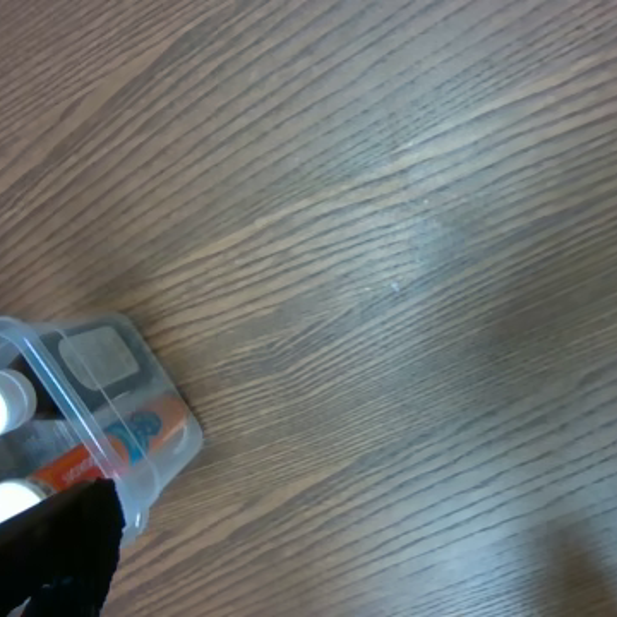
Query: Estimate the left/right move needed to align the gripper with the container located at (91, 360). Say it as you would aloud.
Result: Left: six inches.
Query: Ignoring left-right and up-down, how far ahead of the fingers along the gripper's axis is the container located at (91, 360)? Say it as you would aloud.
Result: Eight inches.
